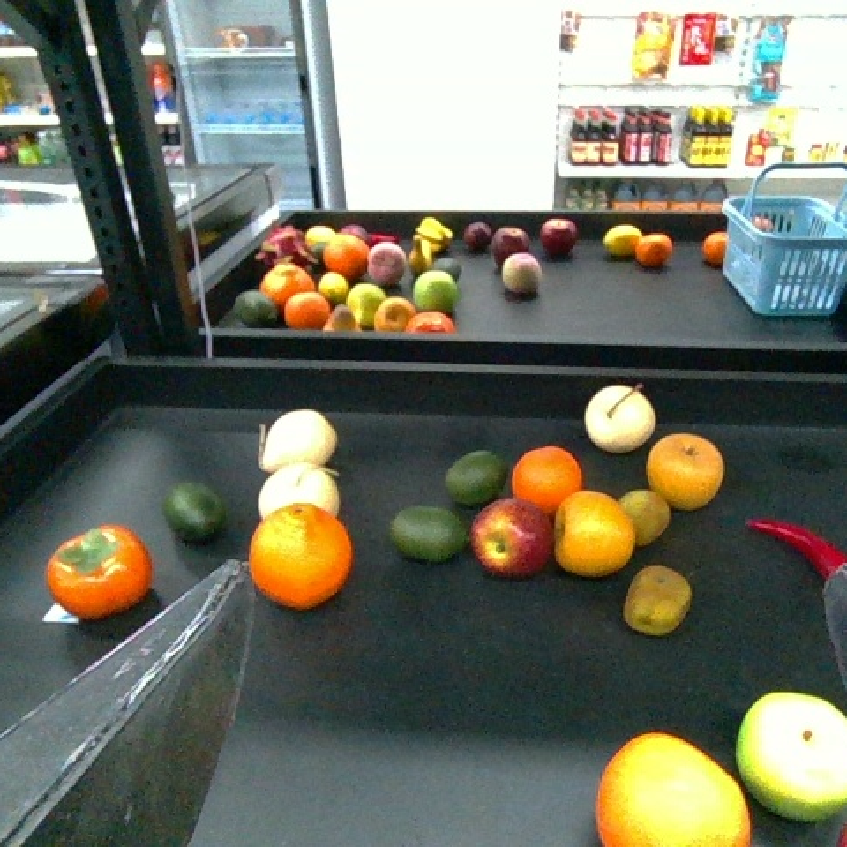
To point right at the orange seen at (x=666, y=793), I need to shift 111 mm right and 349 mm down.
